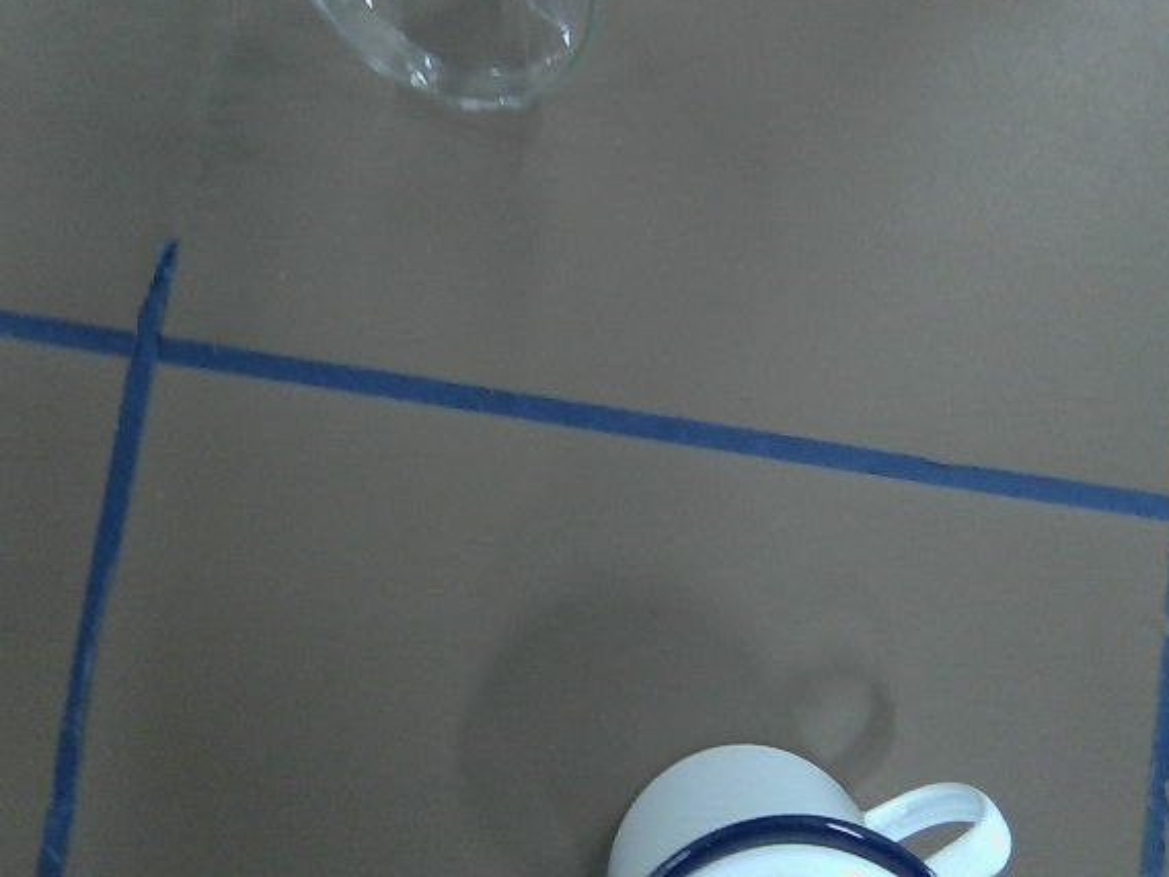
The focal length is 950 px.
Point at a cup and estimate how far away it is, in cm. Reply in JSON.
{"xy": [746, 830], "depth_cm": 25.8}
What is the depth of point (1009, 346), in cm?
36.6
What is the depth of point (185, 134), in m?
0.357
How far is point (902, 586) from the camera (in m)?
0.357
